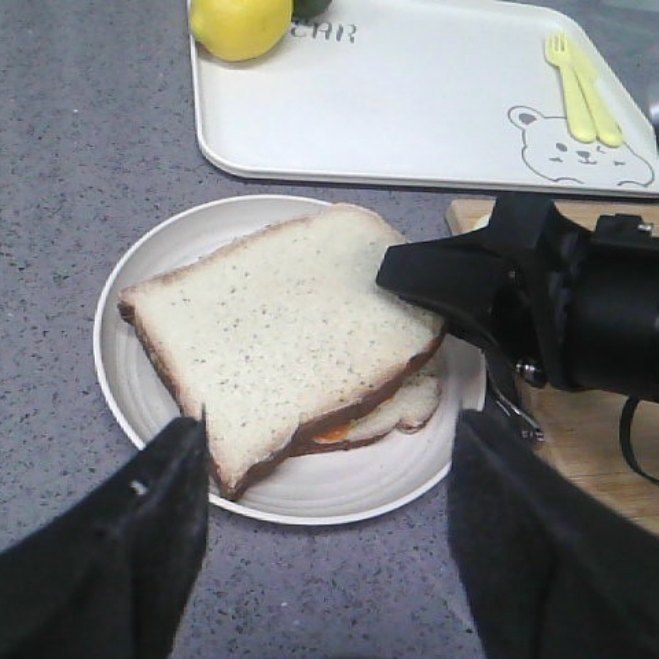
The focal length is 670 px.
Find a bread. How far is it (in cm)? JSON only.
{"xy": [275, 332], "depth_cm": 30.7}
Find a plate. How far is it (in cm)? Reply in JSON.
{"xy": [360, 483], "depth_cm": 31.9}
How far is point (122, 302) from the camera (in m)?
0.312
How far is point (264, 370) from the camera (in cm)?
29.4
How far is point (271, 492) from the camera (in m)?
0.306
